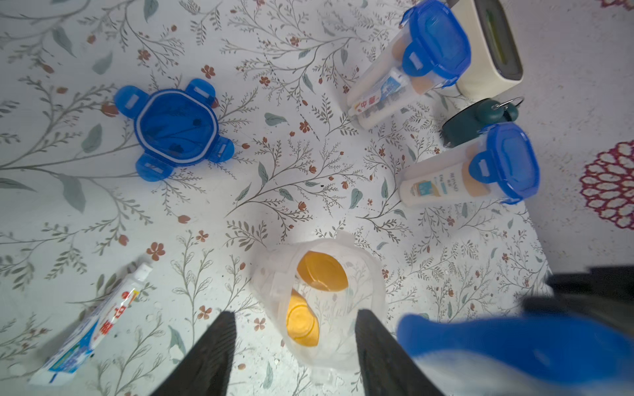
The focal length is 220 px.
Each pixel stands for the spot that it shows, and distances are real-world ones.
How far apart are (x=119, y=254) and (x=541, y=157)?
796 mm

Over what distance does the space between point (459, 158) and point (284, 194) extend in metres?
0.23

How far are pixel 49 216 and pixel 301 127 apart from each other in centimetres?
28.0

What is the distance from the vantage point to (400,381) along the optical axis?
6.1cm

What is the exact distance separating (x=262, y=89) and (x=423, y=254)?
34.2cm

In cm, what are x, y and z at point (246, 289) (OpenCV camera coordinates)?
(-6.3, 10.1, 25.5)

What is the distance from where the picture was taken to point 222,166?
267 millimetres

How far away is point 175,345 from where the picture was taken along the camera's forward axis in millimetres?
223

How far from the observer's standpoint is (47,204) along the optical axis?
0.21 metres

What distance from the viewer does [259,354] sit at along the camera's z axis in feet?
0.81

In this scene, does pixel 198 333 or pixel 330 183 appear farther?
pixel 330 183

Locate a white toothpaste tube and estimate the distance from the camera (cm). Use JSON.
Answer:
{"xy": [96, 321], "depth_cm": 19.6}

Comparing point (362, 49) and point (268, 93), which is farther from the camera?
point (362, 49)

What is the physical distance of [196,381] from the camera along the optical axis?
0.202ft

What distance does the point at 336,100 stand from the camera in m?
0.34

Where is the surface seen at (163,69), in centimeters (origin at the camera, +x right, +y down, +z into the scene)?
(-16.2, -13.9, 26.1)

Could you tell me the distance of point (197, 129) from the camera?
260 mm

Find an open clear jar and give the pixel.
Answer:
(374, 274)

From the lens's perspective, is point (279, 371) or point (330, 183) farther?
point (330, 183)
